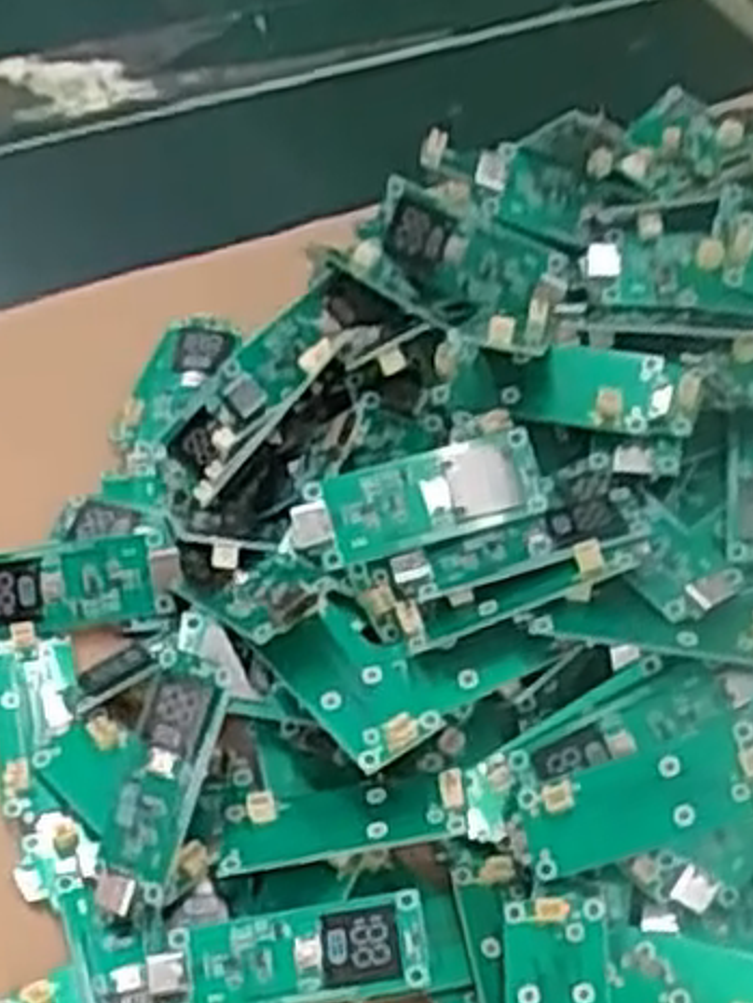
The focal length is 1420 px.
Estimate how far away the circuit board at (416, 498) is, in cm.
29.1
